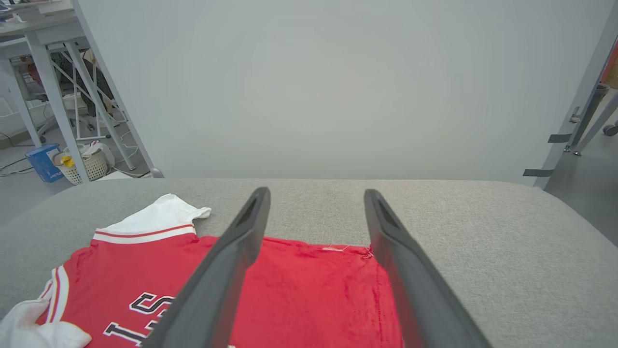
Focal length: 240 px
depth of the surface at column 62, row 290 27.5 cm
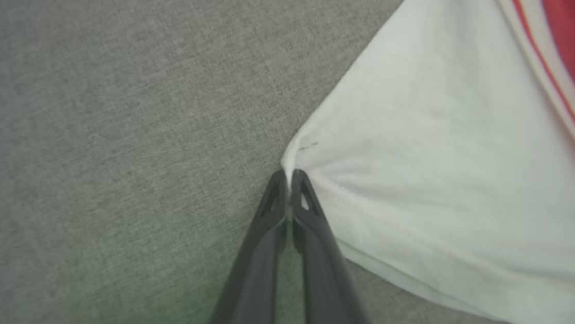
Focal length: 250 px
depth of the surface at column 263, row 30 8.4 cm
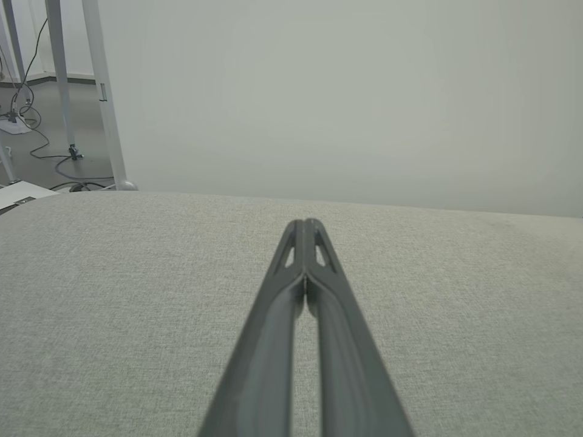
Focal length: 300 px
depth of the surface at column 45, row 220 32.5 cm
